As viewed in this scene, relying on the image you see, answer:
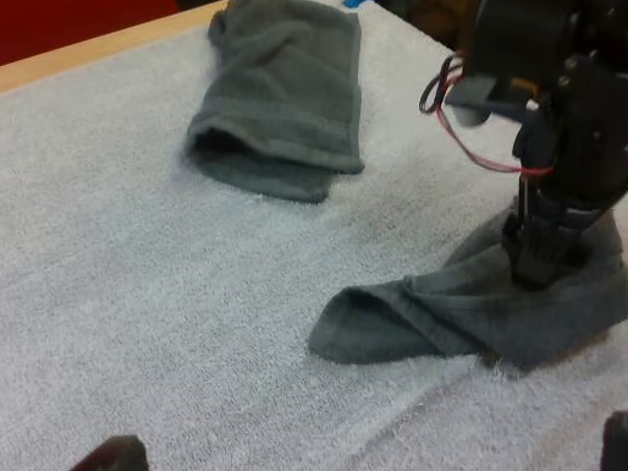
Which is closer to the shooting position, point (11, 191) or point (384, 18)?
point (11, 191)

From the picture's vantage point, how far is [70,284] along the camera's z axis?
0.499 m

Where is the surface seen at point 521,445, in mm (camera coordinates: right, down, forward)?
(125, 127, 443)

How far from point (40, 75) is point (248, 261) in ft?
0.919

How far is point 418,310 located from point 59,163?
30.0 cm

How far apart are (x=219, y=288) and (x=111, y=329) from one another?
75mm

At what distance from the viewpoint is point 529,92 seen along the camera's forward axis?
1.157 feet

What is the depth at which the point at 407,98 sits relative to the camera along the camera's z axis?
2.306 ft

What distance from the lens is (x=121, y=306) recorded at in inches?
19.29

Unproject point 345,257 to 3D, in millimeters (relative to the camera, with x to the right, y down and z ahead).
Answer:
(23, 16, 543)

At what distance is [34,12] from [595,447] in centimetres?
82.7

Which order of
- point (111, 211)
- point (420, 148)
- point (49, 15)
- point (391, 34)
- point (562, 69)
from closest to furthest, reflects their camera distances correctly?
1. point (562, 69)
2. point (111, 211)
3. point (420, 148)
4. point (391, 34)
5. point (49, 15)

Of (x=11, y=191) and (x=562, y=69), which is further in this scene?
(x=11, y=191)

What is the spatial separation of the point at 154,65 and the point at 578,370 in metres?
0.450

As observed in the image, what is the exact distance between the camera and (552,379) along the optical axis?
48.2 centimetres

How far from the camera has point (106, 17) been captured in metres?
1.012

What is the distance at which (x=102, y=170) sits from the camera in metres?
0.582

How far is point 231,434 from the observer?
0.430 m

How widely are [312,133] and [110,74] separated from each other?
0.636 ft

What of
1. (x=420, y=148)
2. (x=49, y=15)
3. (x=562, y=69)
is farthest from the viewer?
(x=49, y=15)

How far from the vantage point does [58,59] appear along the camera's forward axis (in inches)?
26.93

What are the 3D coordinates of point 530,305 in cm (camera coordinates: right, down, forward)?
(13.5, 4.3, 45.9)
